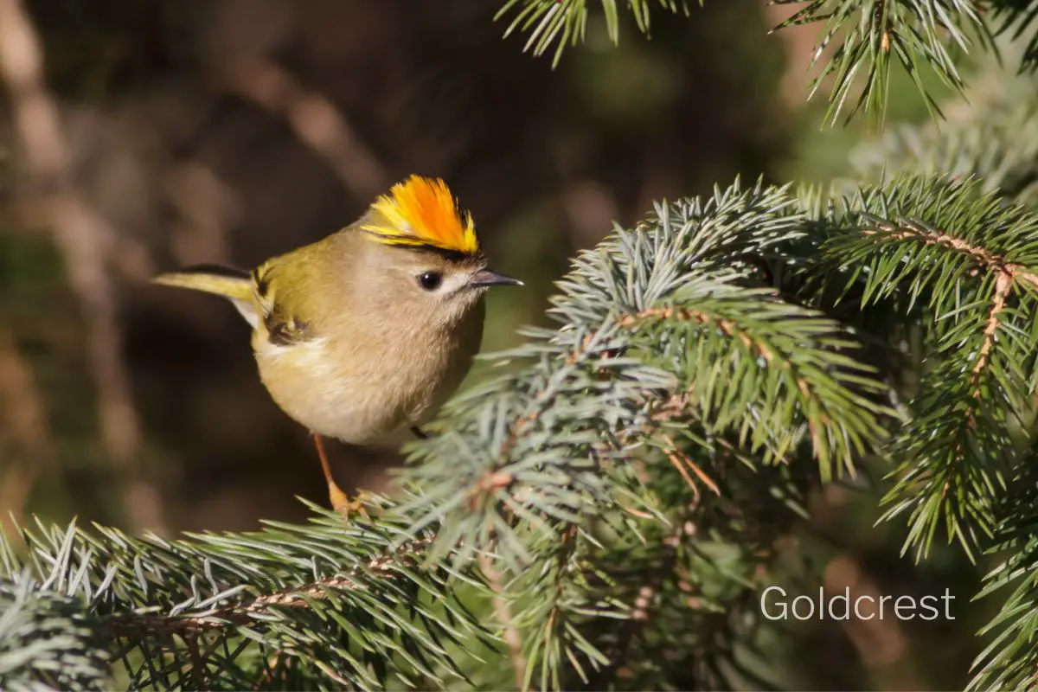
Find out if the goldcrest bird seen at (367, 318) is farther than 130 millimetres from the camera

Yes

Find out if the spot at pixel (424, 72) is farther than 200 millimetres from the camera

Yes

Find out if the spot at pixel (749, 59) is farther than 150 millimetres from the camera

Yes

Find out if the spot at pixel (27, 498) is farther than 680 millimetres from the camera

No

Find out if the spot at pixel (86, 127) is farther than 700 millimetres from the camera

No

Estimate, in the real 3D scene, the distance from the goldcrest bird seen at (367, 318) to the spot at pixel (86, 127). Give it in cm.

About 16.1 centimetres

